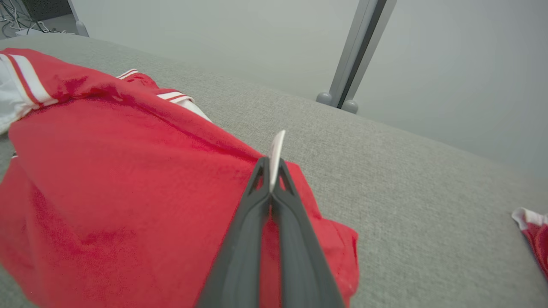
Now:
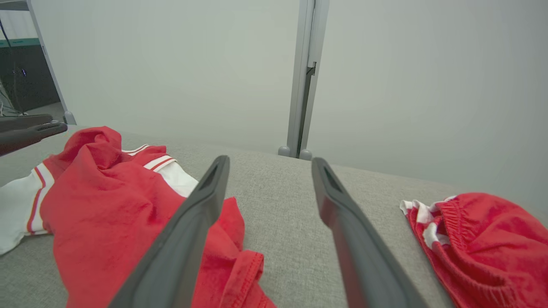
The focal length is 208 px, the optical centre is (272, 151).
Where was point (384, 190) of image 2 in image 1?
[484, 182]
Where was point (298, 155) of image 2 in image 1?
[338, 106]
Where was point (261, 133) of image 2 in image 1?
[299, 71]
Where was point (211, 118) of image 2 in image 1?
[239, 45]
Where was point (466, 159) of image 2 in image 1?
out of view
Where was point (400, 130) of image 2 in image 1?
[485, 94]
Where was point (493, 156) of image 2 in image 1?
out of view
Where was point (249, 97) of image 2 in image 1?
[292, 20]
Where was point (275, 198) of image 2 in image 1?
[336, 176]
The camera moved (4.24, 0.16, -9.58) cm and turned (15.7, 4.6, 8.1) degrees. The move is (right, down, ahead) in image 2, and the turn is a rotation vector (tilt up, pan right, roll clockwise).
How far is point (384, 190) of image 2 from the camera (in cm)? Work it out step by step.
Same point in image 1: (484, 182)
Lens distortion: too large to triangulate
Estimated depth: about 30.2 cm
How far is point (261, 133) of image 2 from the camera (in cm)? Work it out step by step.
Same point in image 1: (299, 71)
Lens distortion: small
Without the rotation = (299, 71) rotated by (-15.7, -4.6, -8.1) degrees = (274, 130)
Parallax in x = 274 - 261 = 13 px
Pixels from centre = 274 - 272 = 2 px
Depth = (focal length * move right - pixels from centre * move ahead) / parallax = (208 * 4.24 - 2 * (-9.58)) / 13 = (881.92 - (-19.16)) / 13 = 901.08 / 13 = 69.3 cm
